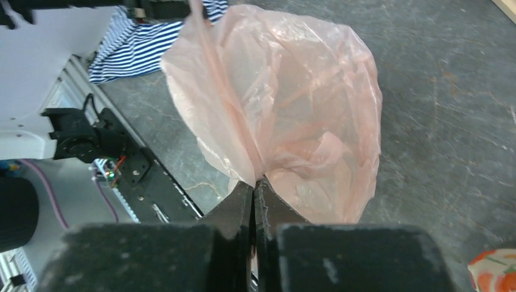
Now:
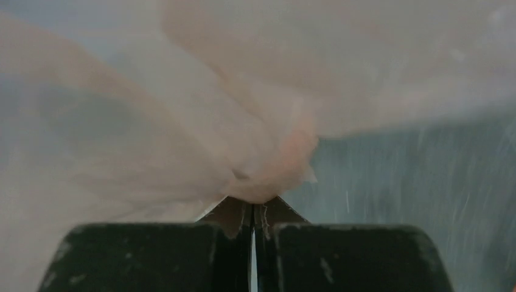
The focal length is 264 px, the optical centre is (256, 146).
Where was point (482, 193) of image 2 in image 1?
[474, 197]
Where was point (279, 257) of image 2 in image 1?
on the gripper
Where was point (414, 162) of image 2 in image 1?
[419, 165]
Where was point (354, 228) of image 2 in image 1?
on the gripper
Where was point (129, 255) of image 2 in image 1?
on the gripper
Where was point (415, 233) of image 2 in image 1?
on the gripper
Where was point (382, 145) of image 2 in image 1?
[394, 148]
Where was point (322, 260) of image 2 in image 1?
on the gripper
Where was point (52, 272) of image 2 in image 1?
on the gripper
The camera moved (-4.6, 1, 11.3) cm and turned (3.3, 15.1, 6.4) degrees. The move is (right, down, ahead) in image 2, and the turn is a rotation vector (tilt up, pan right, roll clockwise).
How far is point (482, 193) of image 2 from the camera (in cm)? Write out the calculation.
Match in image 1: (474, 197)
Lens distortion: small
Corrected for the turn = (474, 197) rotated by (-3.3, -15.1, -6.4) degrees = (382, 186)
Disparity in x = 382 - 482 = -100 px
Pixels from centre = 382 - 256 = 126 px
Depth = (focal length * move right - pixels from centre * move ahead) / disparity = (264 * (-4.6) - 126 * 11.3) / (-100) = (-1214.4 - 1423.8) / (-100) = -2638.2 / (-100) = 26.4 cm
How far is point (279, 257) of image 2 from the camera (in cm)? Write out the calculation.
Match in image 1: it moves with the camera, so can't triangulate
Depth: about 3.3 cm
